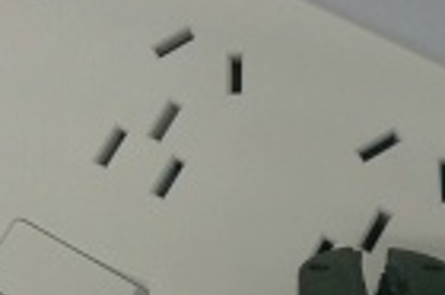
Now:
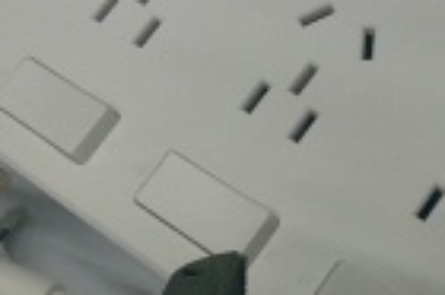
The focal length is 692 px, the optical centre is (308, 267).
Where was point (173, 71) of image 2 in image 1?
[11, 121]
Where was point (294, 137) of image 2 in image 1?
[158, 193]
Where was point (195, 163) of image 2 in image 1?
[47, 231]
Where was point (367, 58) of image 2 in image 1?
[235, 92]
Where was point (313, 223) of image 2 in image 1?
[188, 293]
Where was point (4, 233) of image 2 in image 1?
out of view
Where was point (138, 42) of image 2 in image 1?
out of view
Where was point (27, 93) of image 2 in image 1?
out of view
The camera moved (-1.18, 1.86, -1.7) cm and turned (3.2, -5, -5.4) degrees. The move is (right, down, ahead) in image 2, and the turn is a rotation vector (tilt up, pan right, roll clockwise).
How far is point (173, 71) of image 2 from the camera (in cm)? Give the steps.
Match in image 1: (11, 121)
Lens distortion: small
Without the rotation = (11, 121) rotated by (-3.2, 5, 5.4) degrees = (95, 142)
Parallax in x = 95 - 173 = -78 px
Pixels from centre = 95 - 308 = -213 px
Depth = (focal length · move right - pixels from centre · move ahead) / parallax = (692 · (-1.18) - (-213) · (-1.7)) / (-78) = (-816.56 - 362.1) / (-78) = -1178.66 / (-78) = 15.1 cm
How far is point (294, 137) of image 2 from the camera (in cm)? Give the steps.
Match in image 1: (158, 193)
Lens distortion: small
Without the rotation = (158, 193) rotated by (-3.2, 5, 5.4) degrees = (226, 222)
Parallax in y = 222 - 137 = 85 px
Pixels from centre = 222 - 267 = -45 px
Depth = (focal length · move down - pixels from centre · move ahead) / parallax = (692 · 1.86 - (-45) · (-1.7)) / 85 = (1287.12 - 76.5) / 85 = 1210.62 / 85 = 14.2 cm
